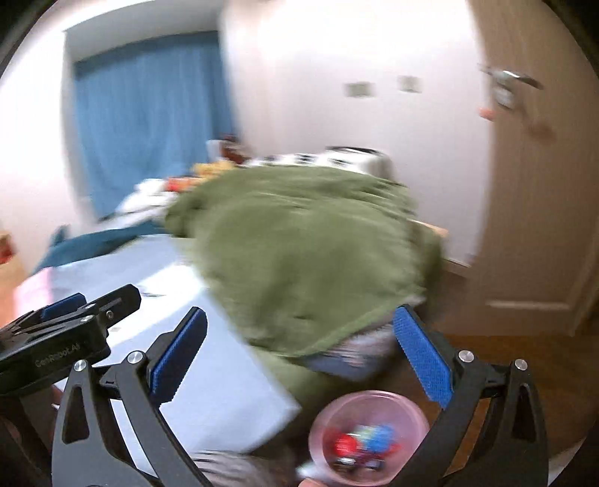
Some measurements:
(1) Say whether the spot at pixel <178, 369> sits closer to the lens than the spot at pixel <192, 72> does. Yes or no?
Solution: Yes.
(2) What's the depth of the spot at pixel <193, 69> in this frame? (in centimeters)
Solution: Around 159.4 cm.
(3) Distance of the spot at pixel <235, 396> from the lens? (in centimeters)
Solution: Around 38.1 cm.
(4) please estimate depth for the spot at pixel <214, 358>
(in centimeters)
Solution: Around 47.0 cm.
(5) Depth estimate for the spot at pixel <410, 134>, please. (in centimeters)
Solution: Around 100.2 cm.
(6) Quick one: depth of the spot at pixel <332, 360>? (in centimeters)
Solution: Around 39.5 cm.
